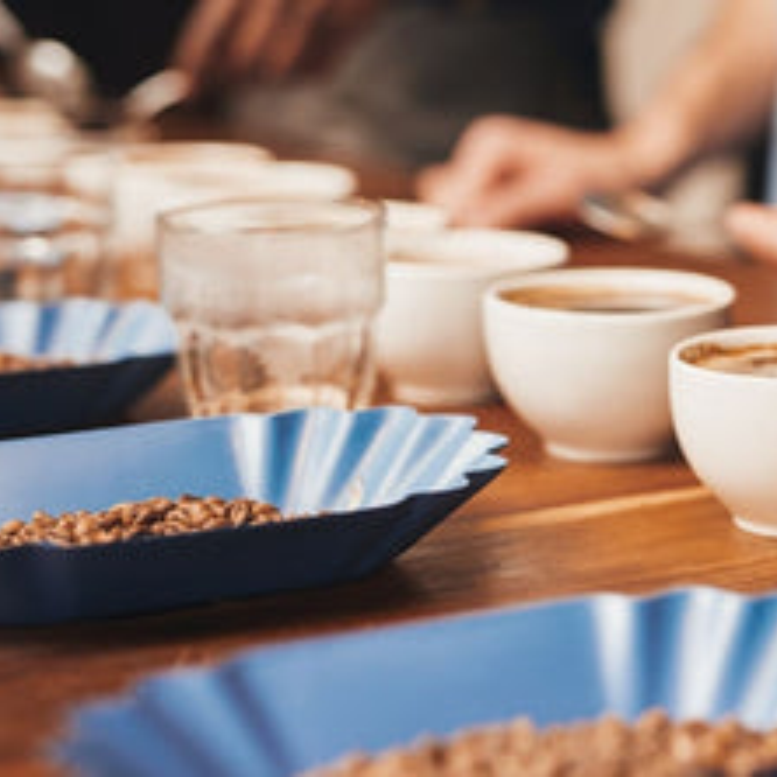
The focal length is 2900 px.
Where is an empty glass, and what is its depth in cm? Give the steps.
Pixel: (274, 302)
Opposite edges: (159, 243), (372, 362)
Span in pixels = sqrt((372 - 159)**2 + (362 - 243)**2) = 244 px
Physical span ~ 8.9 cm
Depth = focal length * physical span / span in pixels = 2900 * 8.9 / 244 = 105.8 cm
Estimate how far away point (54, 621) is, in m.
0.817
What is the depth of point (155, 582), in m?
0.808
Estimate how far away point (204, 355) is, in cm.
105.8
